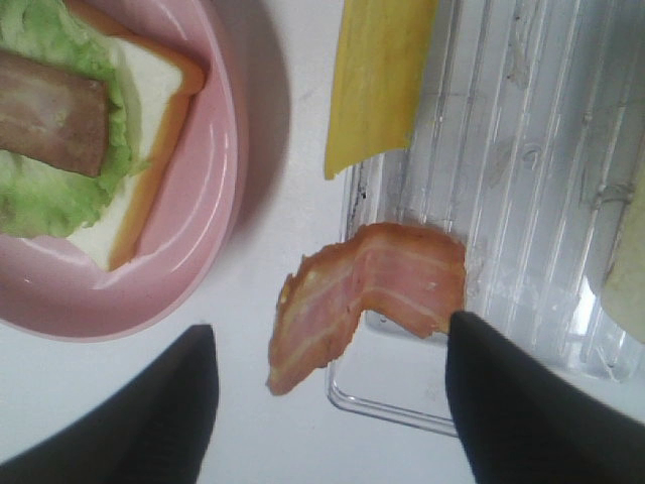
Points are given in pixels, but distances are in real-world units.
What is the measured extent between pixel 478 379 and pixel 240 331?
7.03 inches

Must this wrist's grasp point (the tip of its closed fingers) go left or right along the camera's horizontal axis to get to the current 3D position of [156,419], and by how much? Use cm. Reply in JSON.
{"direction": "left", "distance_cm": 2.7}

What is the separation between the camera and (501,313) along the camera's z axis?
0.22 metres

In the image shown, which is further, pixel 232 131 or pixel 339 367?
pixel 339 367

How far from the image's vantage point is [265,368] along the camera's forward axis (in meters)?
0.26

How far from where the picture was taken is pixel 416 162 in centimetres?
21.3

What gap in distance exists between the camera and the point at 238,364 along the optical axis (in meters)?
0.27

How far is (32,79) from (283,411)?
0.20m

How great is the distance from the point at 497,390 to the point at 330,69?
0.517ft

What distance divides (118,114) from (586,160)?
0.615 ft

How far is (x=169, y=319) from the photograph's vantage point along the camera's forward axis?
0.27 meters

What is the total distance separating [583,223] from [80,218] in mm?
216

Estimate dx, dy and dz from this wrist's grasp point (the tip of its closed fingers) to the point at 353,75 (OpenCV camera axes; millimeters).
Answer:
(8, -72, 18)

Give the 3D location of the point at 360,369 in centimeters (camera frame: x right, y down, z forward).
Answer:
(1.8, 7.2, 24.9)

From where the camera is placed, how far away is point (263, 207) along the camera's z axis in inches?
9.38

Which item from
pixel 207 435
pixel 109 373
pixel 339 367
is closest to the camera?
pixel 207 435

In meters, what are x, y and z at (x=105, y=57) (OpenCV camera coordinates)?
(-0.087, -0.066, 0.202)

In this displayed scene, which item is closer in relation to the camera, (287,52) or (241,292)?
(287,52)

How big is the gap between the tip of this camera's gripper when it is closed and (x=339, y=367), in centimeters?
13.7

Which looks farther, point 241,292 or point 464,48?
point 241,292

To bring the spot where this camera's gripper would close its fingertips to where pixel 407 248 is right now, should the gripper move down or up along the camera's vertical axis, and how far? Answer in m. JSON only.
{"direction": "up", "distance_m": 0.021}

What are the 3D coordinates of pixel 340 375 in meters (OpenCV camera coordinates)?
(0.008, 0.076, 0.253)

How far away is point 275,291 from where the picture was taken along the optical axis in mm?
249

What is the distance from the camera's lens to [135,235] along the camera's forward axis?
24.3 cm

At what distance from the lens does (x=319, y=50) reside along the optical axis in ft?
0.70

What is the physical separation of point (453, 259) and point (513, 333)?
4.5 centimetres

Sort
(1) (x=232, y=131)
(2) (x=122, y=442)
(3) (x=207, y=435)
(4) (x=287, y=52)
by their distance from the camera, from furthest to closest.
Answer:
(4) (x=287, y=52) > (1) (x=232, y=131) > (3) (x=207, y=435) > (2) (x=122, y=442)
